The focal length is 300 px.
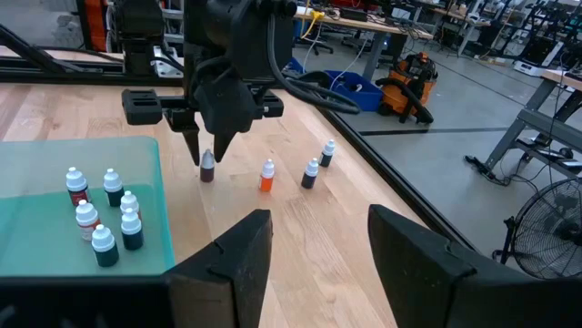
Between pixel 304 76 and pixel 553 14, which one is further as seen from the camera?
pixel 553 14

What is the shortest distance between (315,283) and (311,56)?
358.4 cm

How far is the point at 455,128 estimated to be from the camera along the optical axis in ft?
9.842

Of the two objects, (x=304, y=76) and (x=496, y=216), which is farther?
(x=496, y=216)

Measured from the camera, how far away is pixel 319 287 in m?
0.312

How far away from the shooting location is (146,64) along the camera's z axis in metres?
0.584

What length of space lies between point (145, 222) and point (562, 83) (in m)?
2.639

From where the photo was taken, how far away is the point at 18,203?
321 millimetres

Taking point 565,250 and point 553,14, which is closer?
point 565,250

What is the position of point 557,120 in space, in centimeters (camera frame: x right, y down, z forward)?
(193.8, -32.8, 212.0)

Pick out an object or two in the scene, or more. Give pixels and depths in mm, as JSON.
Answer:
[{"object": "tray", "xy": [136, 156], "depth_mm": 359}]

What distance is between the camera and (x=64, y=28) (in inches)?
101.80

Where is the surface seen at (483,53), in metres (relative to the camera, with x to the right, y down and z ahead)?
(3.593, -2.114, 5.470)

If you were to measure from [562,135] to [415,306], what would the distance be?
2787 mm

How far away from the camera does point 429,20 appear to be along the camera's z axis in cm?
537.2

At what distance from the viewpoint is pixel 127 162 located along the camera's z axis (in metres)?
0.360

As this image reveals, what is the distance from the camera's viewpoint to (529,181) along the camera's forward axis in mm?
2336

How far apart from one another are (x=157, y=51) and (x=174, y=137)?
25.2 cm
